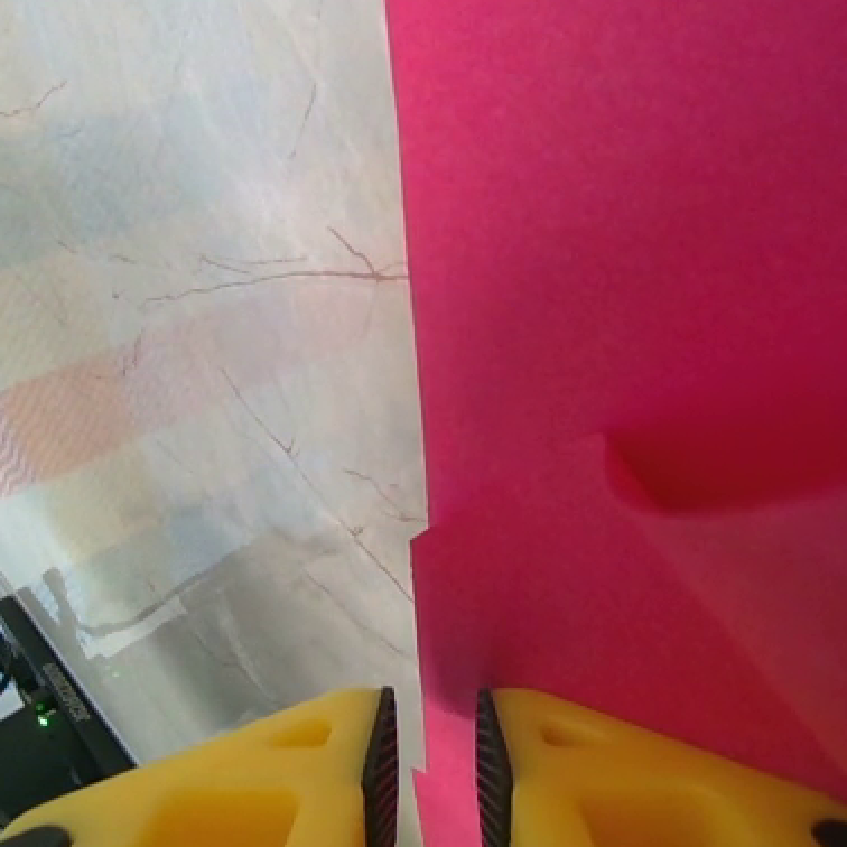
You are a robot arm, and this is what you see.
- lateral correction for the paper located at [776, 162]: 2 cm to the right
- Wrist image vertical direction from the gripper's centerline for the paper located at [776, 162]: up
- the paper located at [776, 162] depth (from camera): 5 cm
